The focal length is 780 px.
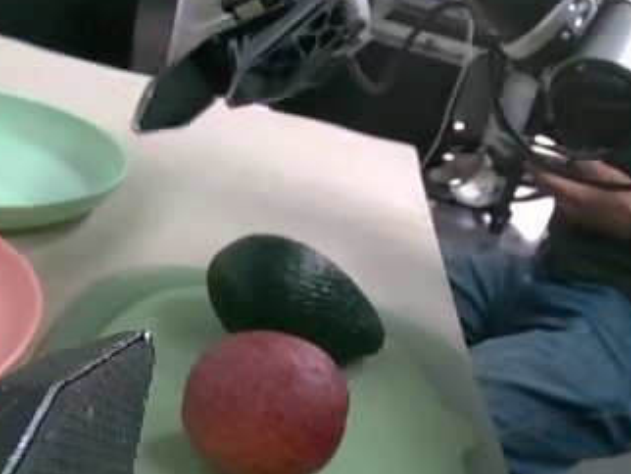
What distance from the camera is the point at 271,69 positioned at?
0.413 meters

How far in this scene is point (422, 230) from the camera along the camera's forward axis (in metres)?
0.581

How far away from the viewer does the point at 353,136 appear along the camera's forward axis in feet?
2.734

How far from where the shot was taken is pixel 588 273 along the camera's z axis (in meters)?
0.961

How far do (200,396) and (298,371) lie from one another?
0.113 ft

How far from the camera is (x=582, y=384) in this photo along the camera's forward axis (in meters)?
0.894

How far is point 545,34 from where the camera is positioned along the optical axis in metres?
0.428

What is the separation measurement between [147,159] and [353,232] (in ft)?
0.524

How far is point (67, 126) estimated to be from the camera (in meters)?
0.541

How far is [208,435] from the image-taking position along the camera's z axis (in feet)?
0.854

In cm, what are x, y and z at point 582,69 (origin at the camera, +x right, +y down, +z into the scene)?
(14.8, -9.3, 42.6)

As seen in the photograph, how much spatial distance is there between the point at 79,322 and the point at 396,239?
257 millimetres

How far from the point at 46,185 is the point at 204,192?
10.4 cm

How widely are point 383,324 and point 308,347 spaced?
14.0 centimetres

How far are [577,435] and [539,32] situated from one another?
0.612m

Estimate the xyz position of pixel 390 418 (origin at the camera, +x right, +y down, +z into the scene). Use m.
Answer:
(0.034, 0.081, 0.338)

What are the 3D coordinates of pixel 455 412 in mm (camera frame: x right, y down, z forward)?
(66, 83, 357)

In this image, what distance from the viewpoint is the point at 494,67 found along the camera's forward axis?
0.464m
